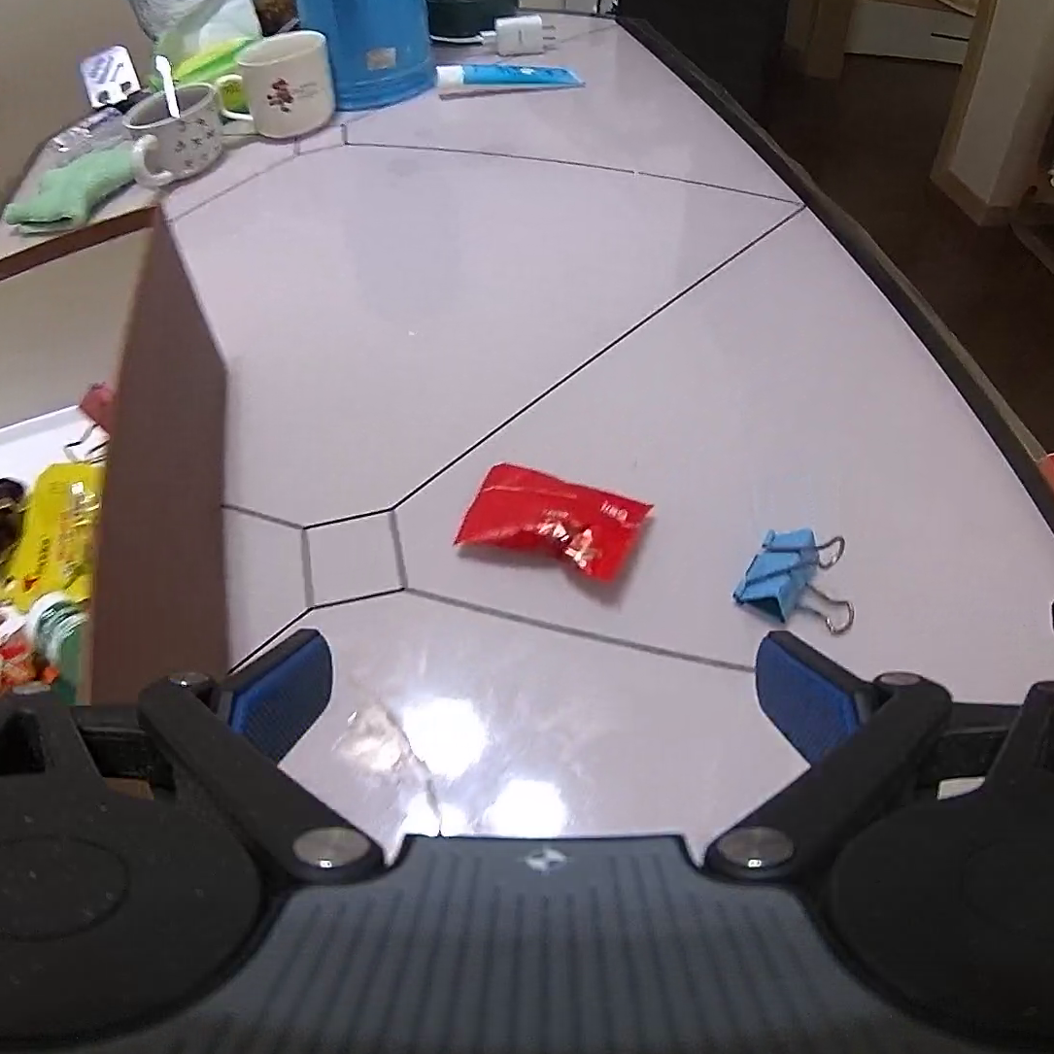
**Vertical direction only, in the image: which way is the toothpaste tube from the red snack packet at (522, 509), up or down?
[A] down
[B] up**
[B]

**Tell me whether the red snack packet has to head closer to the camera or farther from the camera to reach the toothpaste tube.
[A] farther
[B] closer**
[A]

